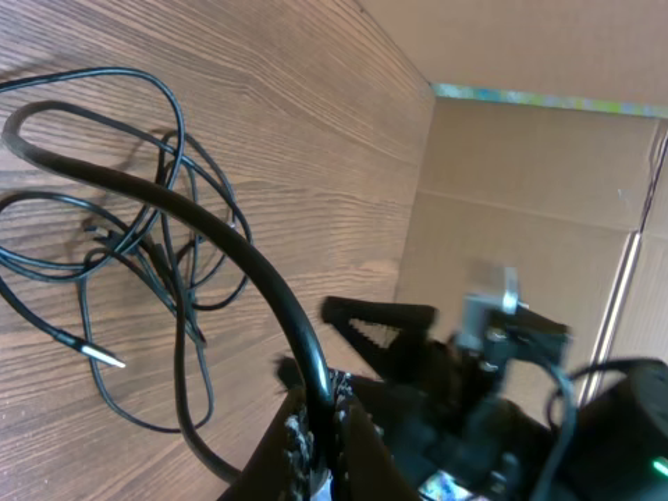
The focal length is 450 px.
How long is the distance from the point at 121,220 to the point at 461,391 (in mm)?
275

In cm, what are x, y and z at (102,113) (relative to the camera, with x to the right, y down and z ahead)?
(-16.3, -9.6, 31.5)

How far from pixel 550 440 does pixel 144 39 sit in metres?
0.380

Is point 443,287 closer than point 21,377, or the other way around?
point 21,377

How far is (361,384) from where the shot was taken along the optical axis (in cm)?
24.1

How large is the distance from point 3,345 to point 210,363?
22.6 cm

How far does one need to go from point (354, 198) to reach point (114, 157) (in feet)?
1.455

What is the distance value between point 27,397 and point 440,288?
0.830 meters

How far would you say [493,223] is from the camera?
95.5 cm

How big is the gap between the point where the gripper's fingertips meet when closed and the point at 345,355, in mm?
769

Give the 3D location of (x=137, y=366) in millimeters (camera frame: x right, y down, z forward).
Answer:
(-175, 103, 398)

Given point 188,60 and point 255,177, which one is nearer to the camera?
point 188,60

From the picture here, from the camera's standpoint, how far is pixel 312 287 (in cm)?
66.9

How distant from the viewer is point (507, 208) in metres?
0.942

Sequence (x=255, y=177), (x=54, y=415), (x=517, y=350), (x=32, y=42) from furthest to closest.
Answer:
(x=255, y=177)
(x=54, y=415)
(x=32, y=42)
(x=517, y=350)

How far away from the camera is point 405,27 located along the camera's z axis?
663mm

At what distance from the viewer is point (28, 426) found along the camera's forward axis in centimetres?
31.9

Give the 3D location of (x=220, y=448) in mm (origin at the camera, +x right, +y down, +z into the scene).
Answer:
(-139, 242, 548)

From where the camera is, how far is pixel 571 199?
89.1cm

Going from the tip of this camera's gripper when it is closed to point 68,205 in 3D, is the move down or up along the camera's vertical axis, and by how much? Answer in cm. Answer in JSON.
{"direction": "up", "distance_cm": 6.5}

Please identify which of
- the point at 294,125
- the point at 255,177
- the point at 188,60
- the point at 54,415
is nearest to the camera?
the point at 54,415

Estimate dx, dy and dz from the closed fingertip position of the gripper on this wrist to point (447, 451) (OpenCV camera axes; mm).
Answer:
(61, 72, 142)

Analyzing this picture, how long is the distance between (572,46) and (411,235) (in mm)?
505

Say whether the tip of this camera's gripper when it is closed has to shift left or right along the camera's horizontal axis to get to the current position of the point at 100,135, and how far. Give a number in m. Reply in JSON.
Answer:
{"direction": "left", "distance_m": 0.164}

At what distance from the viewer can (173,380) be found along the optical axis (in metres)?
0.446

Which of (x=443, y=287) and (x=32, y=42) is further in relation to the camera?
(x=443, y=287)

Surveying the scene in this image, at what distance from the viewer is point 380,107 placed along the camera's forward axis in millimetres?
744
